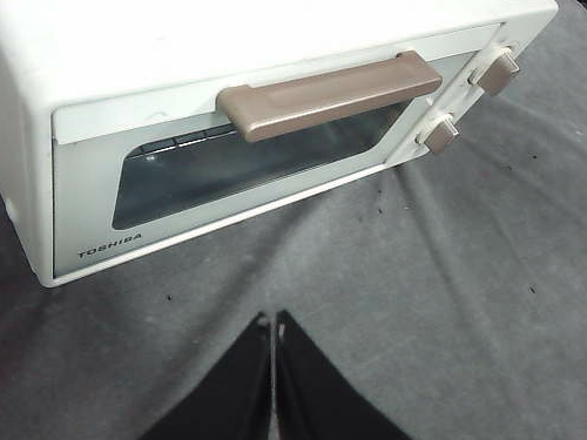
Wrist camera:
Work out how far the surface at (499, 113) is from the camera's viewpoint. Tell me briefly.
Along the camera's viewing axis, the surface at (499, 113) is 26.2 in out.
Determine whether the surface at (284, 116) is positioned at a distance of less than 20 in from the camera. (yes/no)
Yes.
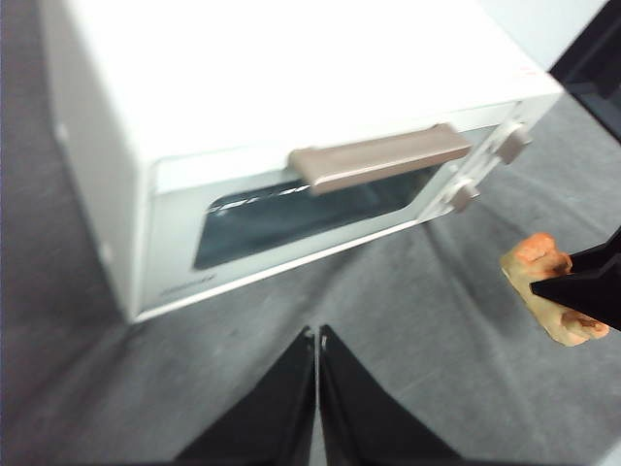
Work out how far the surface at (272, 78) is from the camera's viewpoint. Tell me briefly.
Along the camera's viewing axis, the surface at (272, 78) is 9.9 in out.
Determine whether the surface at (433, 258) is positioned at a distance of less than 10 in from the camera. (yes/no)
No.
